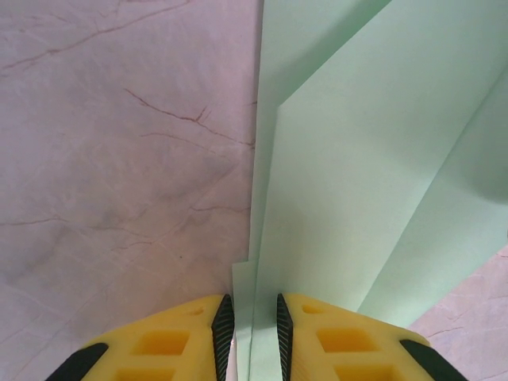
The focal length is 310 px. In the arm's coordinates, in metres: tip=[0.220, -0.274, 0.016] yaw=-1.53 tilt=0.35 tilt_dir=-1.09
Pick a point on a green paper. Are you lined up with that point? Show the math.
Green paper: at (367, 132)
Spot straight below the gripper: (251, 308)
Error right in the picture ≈ 0.031 m
Error up in the picture ≈ 0.051 m
Picture right, in the arm's axes = (cos(yaw), sin(yaw)) = (cos(-1.53), sin(-1.53)) = (0.041, -0.999)
Picture up, in the arm's axes = (-sin(yaw), cos(yaw)) = (0.999, 0.041)
Move = error right × picture right + error up × picture up = 0.031 × (0.041, -0.999) + 0.051 × (0.999, 0.041) = (0.052, -0.029) m
Target = tip + move = (0.220, -0.274) + (0.052, -0.029) = (0.272, -0.303) m
Distance to move = √(0.052² + (-0.029)²) = 0.060 m
Lined up (within 0.02 m)? 0.060 ≥ 0.02, so no
